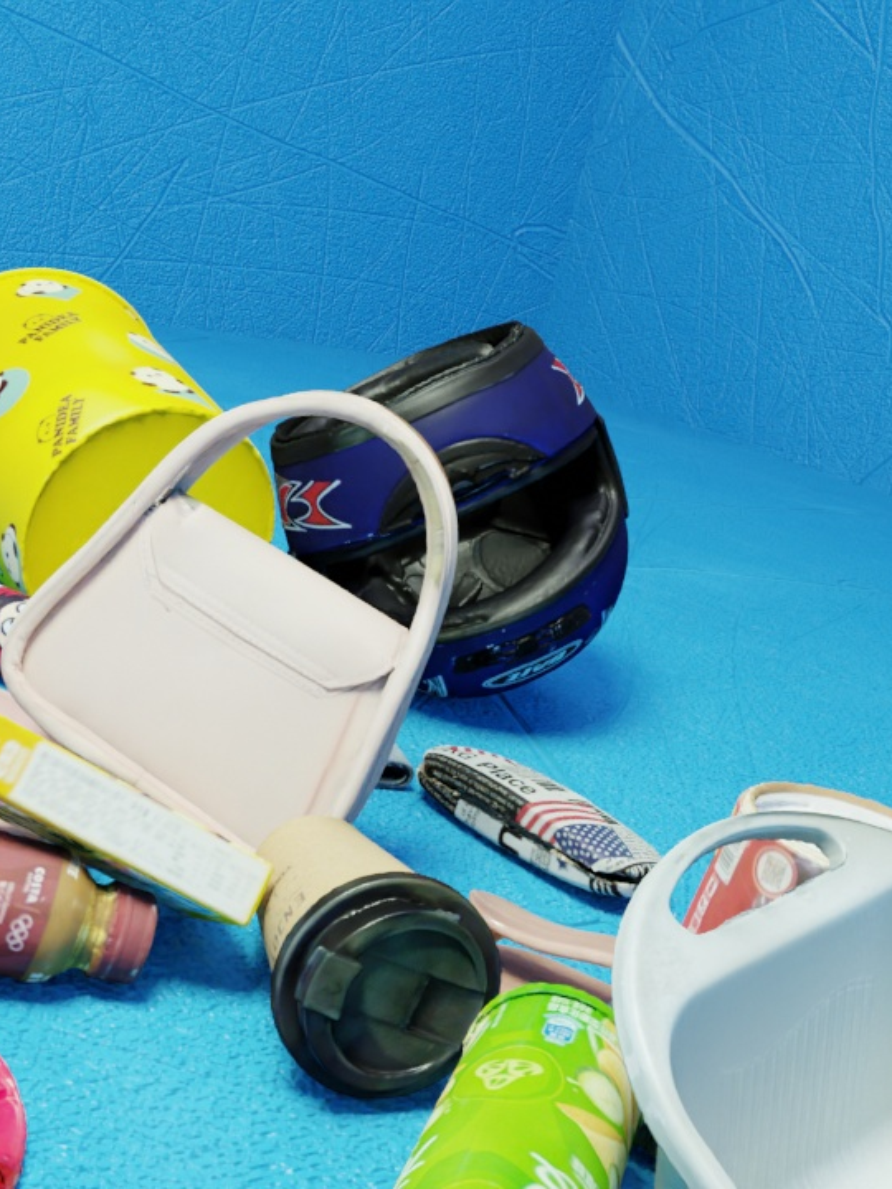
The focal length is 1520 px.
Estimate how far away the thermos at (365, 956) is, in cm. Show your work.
Edges: (347, 822), (347, 1096)
Physical size parallel to the image plane ≈ 11.5 cm
Size in pixels = 1096 - 822 = 274 px
Distance = focal length · physical size / size in pixels = 1520 · 11.5 / 274 = 63.8 cm
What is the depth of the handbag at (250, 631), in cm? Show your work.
Edges: (372, 400), (145, 794)
Physical size parallel to the image plane ≈ 23.0 cm
Size in pixels = √((372 - 145)² + (794 - 400)²) = 455 px
Distance = focal length · physical size / size in pixels = 1520 · 23.0 / 455 = 76.8 cm
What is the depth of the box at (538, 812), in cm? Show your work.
Edges: (423, 755), (641, 879)
Physical size parallel to the image plane ≈ 14.2 cm
Size in pixels = √((641 - 423)² + (879 - 755)²) = 251 px
Distance = focal length · physical size / size in pixels = 1520 · 14.2 / 251 = 86.0 cm
